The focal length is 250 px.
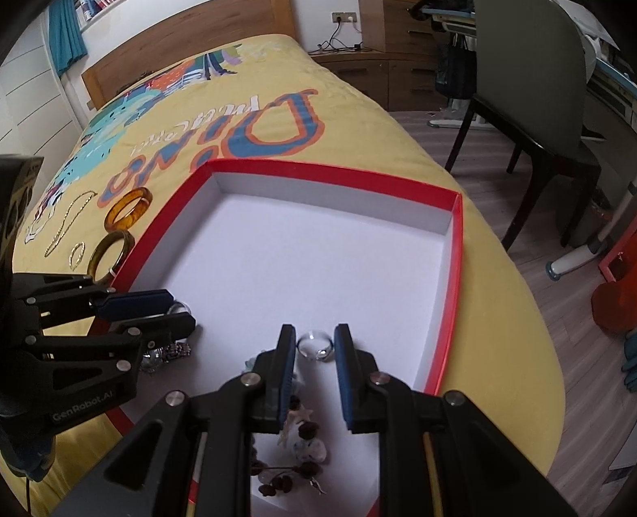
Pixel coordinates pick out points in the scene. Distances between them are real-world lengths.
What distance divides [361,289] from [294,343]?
0.056 meters

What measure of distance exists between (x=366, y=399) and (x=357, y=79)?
5.228 feet

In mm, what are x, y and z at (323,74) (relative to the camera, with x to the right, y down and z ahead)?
(14, -462, 502)

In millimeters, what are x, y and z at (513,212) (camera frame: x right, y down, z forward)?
(808, -199, 789)

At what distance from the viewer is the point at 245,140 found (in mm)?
275

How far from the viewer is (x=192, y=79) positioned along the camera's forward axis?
2.645 feet

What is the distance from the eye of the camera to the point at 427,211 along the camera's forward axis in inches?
5.90

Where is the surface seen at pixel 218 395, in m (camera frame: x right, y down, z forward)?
(-0.031, 0.043, 0.065)

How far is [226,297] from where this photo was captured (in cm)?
15.8

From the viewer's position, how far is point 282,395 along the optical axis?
73 mm

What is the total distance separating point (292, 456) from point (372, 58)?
64.60 inches

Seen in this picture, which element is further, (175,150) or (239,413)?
(175,150)

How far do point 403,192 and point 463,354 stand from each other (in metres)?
0.106

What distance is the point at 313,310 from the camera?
0.473 ft

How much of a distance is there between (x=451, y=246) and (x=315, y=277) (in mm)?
85

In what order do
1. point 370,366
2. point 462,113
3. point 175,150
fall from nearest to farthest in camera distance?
point 370,366, point 175,150, point 462,113

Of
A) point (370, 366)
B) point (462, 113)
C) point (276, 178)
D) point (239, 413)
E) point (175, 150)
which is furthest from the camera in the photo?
point (462, 113)

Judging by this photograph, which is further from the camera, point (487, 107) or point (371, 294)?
point (487, 107)

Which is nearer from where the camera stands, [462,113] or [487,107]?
[487,107]

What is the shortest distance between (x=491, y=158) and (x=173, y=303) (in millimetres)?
1447

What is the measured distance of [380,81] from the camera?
3.950 feet

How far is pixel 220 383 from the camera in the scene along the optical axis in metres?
0.125

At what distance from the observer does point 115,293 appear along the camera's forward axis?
0.122 metres
